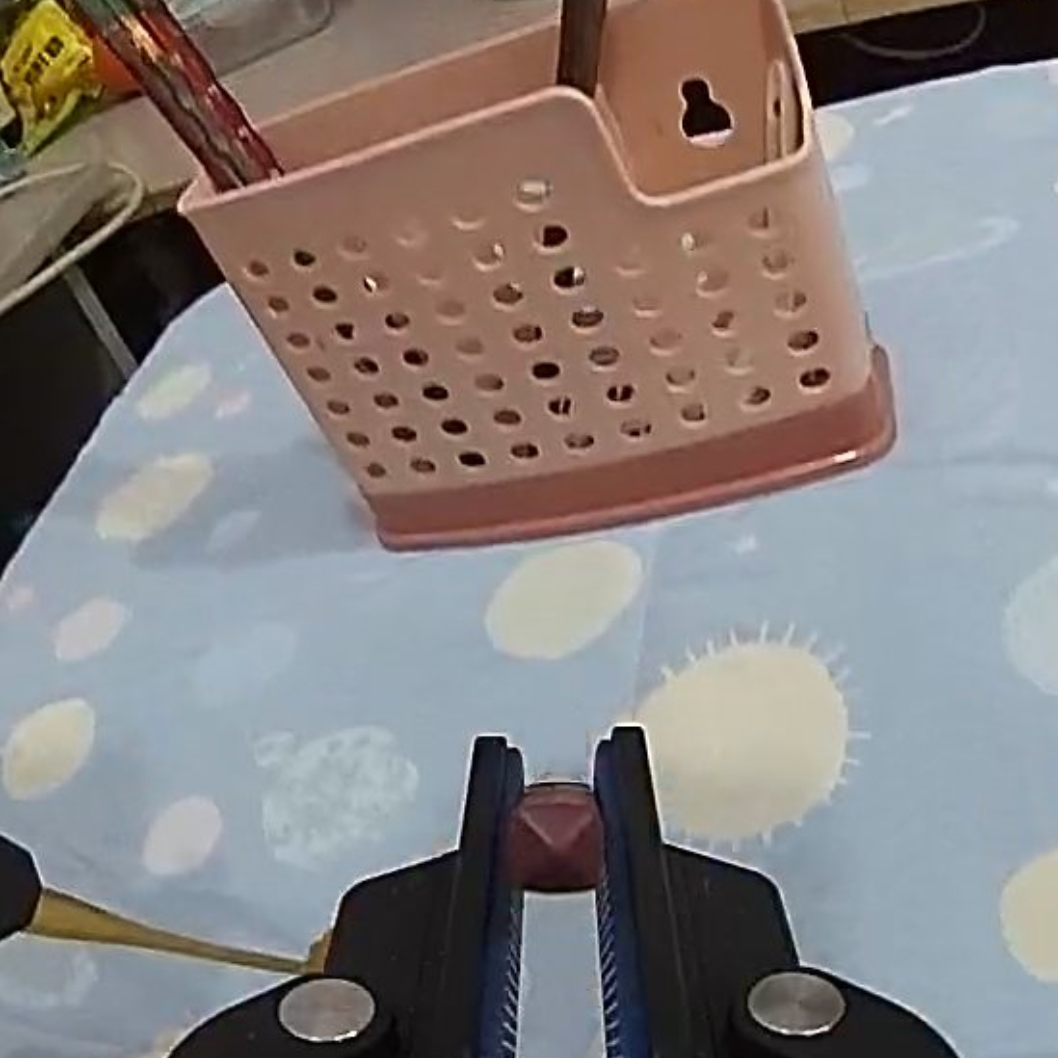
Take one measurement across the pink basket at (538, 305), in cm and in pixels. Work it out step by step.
Actual size ≈ 15.9 cm
Opposite edges: (466, 49), (602, 525)
Apparent size = sqrt((602 - 466)^2 + (525 - 49)^2) = 495 px
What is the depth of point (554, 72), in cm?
35.3
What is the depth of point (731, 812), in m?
0.286
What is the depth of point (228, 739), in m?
0.376
